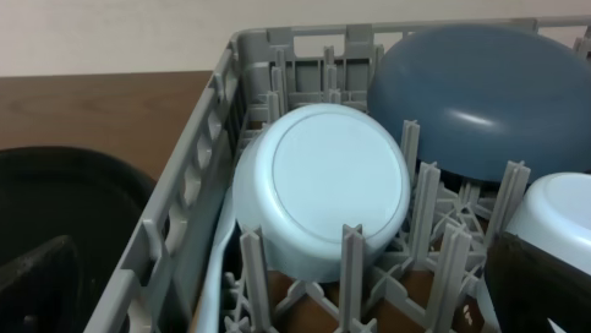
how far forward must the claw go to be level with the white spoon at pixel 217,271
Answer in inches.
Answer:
Approximately 5.0 in
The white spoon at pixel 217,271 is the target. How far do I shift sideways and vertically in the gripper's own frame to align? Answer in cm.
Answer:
Left: 4.5 cm / down: 12.9 cm
